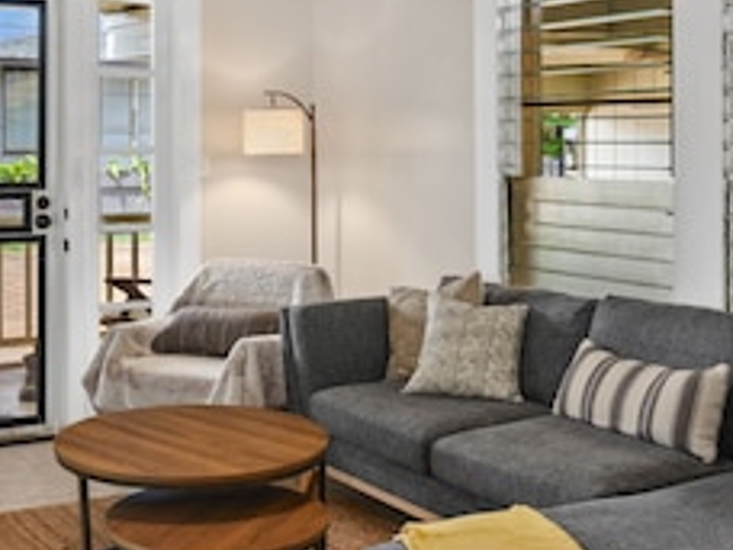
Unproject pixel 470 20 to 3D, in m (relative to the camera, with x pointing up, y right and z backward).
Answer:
(1.06, 0.43, -4.77)

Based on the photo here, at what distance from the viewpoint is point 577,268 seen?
4.40m

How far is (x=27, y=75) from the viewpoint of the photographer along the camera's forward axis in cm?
553

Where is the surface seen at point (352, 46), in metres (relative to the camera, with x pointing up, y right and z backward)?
(1.11, -0.07, -5.53)

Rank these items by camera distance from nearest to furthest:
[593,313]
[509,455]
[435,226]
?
[509,455] → [593,313] → [435,226]

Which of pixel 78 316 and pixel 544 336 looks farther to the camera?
pixel 78 316

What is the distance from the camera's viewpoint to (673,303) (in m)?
3.91

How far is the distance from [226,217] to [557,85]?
193 centimetres

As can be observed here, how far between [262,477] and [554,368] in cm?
136

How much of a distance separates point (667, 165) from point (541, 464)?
1.26 metres

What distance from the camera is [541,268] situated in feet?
15.0

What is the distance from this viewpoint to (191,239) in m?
5.49

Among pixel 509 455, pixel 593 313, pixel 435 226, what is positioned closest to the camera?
pixel 509 455

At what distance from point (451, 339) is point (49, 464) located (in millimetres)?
1860

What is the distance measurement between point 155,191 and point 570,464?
9.46 ft

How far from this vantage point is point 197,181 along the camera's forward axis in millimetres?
5476

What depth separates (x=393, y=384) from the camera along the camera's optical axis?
167 inches

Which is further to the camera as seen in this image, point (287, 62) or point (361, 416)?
point (287, 62)

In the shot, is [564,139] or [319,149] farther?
[319,149]

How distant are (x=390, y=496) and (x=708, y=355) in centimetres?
111

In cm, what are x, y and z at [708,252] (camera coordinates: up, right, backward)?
(8, 110, -384)

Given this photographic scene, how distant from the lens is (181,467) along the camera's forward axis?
3.04m

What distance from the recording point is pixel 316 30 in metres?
5.78
